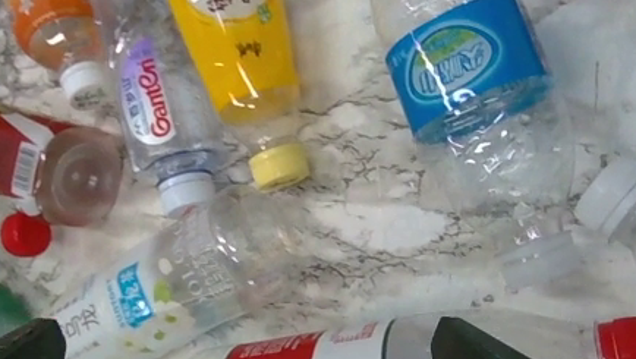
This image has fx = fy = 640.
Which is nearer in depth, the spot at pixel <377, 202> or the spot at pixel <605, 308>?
spot at pixel <605, 308>
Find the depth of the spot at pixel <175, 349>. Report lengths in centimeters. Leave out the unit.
35.7
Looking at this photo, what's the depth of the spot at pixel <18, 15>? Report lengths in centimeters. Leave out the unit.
40.1
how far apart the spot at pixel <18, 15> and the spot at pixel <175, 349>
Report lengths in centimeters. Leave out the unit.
23.3
